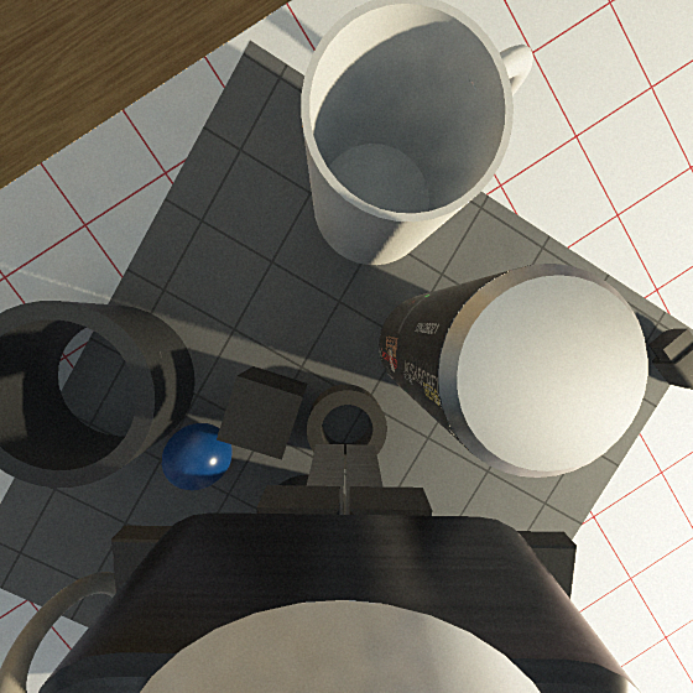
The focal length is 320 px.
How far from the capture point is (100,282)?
200mm

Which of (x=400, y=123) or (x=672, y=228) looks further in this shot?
(x=672, y=228)

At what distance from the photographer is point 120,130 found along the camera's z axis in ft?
0.635

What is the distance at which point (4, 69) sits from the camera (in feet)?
1.214

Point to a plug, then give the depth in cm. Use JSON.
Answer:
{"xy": [675, 357], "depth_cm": 21.0}

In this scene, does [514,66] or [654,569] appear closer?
[514,66]

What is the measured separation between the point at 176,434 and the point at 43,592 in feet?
0.517

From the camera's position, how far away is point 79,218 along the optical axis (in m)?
0.196

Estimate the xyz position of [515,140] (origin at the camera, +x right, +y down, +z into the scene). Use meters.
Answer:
(0.110, -0.134, 0.207)

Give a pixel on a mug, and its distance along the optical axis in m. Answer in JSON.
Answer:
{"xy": [404, 123], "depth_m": 0.174}

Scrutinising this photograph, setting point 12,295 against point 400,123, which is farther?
point 12,295

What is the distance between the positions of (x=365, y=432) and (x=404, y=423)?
2.7cm

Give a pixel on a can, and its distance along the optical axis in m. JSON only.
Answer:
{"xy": [522, 365], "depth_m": 0.092}

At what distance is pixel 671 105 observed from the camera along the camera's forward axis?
211 mm

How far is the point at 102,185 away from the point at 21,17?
1.150 feet

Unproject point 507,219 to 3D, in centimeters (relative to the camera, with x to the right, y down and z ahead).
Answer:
(10.7, -8.4, 21.1)

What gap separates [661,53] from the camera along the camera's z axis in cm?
20.8

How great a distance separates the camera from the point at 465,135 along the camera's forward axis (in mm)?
145

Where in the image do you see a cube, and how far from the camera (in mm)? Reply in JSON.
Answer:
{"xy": [261, 411], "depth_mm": 174}

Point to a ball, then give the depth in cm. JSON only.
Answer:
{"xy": [196, 457], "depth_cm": 17.6}

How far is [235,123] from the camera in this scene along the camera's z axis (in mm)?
197

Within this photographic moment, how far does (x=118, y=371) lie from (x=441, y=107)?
0.778 feet
